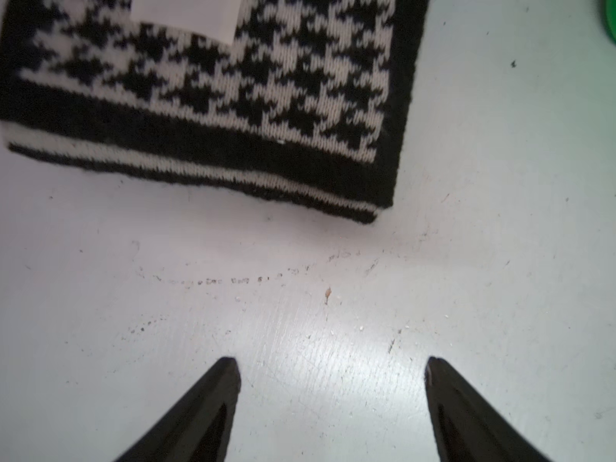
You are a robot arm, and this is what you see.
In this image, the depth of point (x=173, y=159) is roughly 13.4 centimeters.
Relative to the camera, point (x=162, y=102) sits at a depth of 12.8 centimeters.
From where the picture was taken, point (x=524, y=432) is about 17.7 centimeters away.
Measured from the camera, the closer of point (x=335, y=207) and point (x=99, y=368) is point (x=335, y=207).
